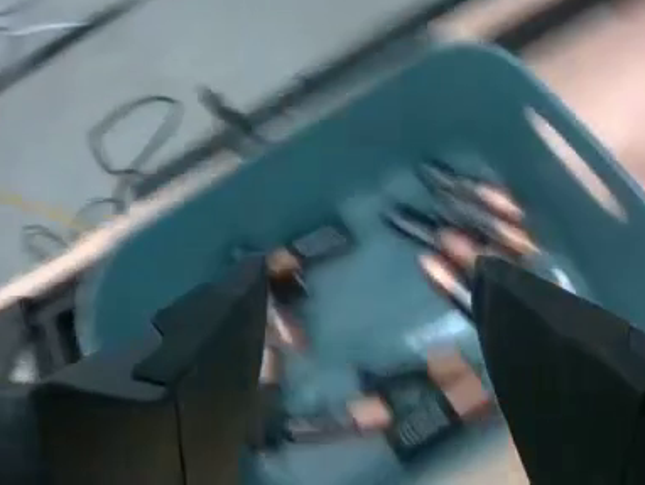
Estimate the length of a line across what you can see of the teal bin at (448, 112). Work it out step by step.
Physical span: about 12.1 cm
Edge pixels: (348, 104), (398, 361)
Span in the image = sqrt((398 - 348)^2 + (361 - 104)^2) = 262 px
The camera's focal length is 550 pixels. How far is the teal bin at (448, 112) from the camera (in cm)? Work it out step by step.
Distance from the camera = focal length * physical span / span in the image = 550 * 12.1 / 262 = 25.4 cm
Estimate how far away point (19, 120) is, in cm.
160.6
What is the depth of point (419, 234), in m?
0.267
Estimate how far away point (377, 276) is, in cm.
27.2
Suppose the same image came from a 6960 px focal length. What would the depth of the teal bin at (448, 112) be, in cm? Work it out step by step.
Distance from the camera = focal length * physical span / span in the image = 6960 * 12.1 / 262 = 321.4 cm
